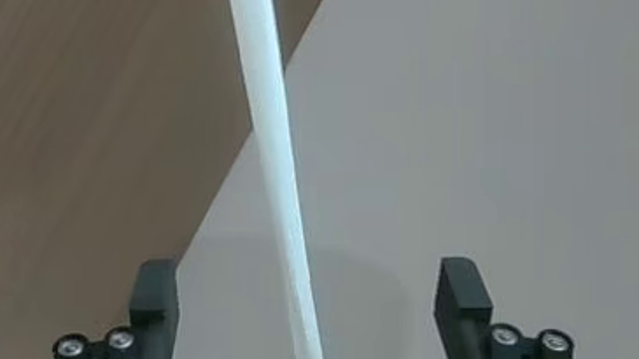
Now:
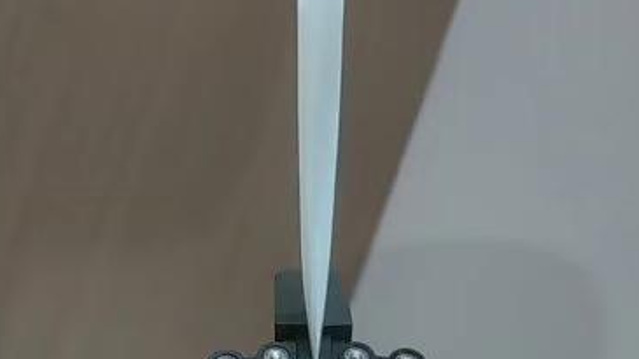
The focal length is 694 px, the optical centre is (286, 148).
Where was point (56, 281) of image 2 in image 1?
out of view
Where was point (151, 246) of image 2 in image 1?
out of view
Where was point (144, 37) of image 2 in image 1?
out of view
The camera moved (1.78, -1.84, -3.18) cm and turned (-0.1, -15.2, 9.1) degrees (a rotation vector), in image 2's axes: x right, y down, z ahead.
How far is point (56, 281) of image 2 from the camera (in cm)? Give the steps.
Same point in image 1: out of view, so can't triangulate
Depth ≈ 35.6 cm
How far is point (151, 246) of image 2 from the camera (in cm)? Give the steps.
Same point in image 1: out of view, so can't triangulate
Depth ≈ 41.5 cm
